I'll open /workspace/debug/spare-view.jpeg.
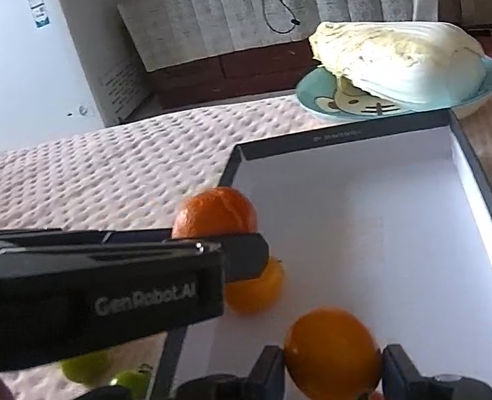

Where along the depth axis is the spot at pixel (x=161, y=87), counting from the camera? Close to 2.08 meters.
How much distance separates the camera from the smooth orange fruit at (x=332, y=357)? Close to 0.13 meters.
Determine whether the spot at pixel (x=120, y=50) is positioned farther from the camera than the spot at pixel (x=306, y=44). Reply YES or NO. YES
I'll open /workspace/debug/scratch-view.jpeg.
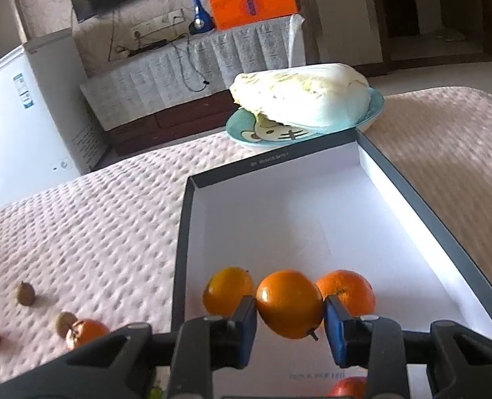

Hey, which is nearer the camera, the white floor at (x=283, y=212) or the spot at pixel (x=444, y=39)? The white floor at (x=283, y=212), by the look of it.
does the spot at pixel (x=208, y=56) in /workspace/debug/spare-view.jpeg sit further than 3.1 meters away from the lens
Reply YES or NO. NO
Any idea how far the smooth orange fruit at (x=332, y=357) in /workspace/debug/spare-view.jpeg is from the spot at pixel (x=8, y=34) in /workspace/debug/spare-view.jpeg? Just about 2.10 meters.
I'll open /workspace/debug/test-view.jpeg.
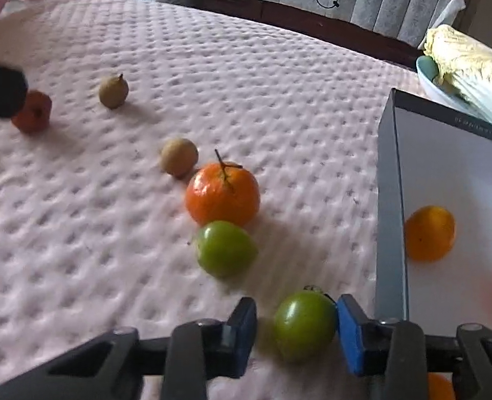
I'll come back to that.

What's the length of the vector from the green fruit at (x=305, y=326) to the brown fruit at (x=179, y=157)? The distance is about 0.14 meters.
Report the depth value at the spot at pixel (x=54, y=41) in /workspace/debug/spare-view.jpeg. About 1.79 meters.
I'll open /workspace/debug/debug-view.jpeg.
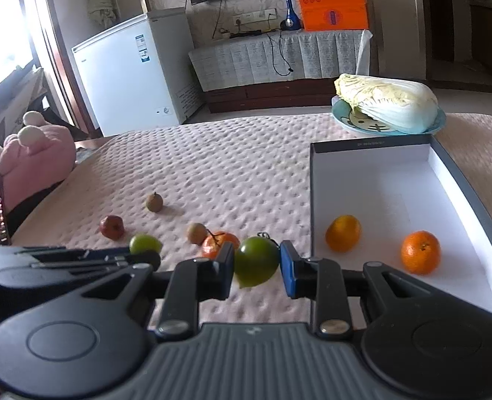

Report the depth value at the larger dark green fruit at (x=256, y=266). Maybe 0.13 meters.
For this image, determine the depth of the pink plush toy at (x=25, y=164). Maybe 0.44 meters.
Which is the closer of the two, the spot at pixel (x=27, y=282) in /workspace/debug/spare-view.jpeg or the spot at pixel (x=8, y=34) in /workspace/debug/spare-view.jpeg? I'd say the spot at pixel (x=27, y=282) in /workspace/debug/spare-view.jpeg.
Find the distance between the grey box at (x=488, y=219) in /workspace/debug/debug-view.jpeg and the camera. About 0.18 meters from the camera.
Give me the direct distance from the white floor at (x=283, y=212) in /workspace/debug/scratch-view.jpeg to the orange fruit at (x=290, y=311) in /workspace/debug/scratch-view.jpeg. 0.19 meters
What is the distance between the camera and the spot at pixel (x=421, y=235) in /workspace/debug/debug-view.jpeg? Around 0.20 meters.
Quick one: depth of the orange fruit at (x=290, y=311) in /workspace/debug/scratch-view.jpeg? I'd say 0.13 meters.
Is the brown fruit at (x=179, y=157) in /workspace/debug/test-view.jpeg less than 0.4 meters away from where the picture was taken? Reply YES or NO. YES
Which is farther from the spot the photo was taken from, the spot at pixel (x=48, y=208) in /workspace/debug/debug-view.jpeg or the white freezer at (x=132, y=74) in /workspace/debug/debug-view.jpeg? The white freezer at (x=132, y=74) in /workspace/debug/debug-view.jpeg lies farther out.
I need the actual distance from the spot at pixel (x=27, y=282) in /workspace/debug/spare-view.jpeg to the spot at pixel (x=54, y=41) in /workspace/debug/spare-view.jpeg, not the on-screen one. I get 1.95 meters.
